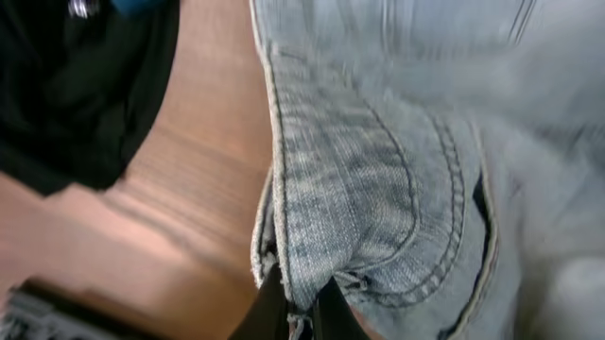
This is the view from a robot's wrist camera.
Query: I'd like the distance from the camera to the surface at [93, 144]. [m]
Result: 0.271 m.
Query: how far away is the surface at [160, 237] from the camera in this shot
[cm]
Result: 29.6 cm.
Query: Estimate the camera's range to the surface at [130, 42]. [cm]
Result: 25.0 cm.
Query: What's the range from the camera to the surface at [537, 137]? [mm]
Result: 236 mm.
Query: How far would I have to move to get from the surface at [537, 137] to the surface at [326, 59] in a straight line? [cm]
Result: 17.5 cm.
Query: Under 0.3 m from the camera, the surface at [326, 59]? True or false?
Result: True.
